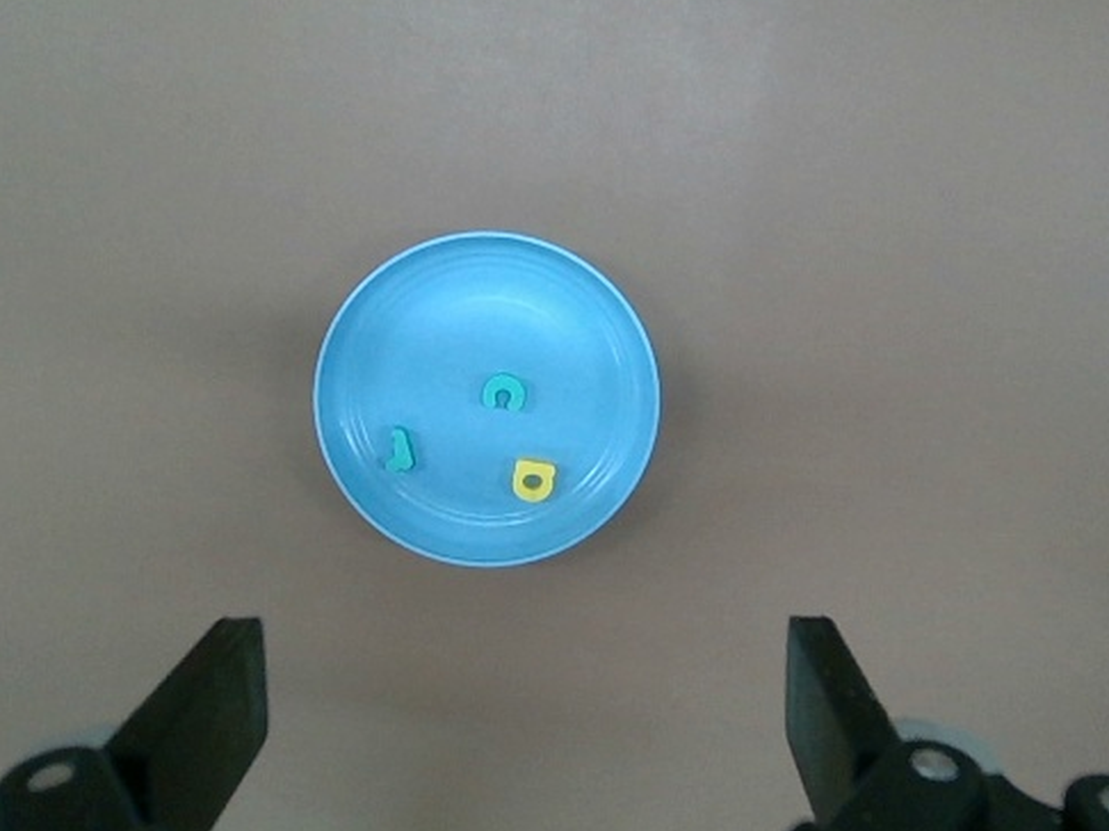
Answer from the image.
> Edge to edge, how wide is the blue plate at pixel x=489, y=370?
[1] 199 millimeters
[2] 354 millimeters
[1]
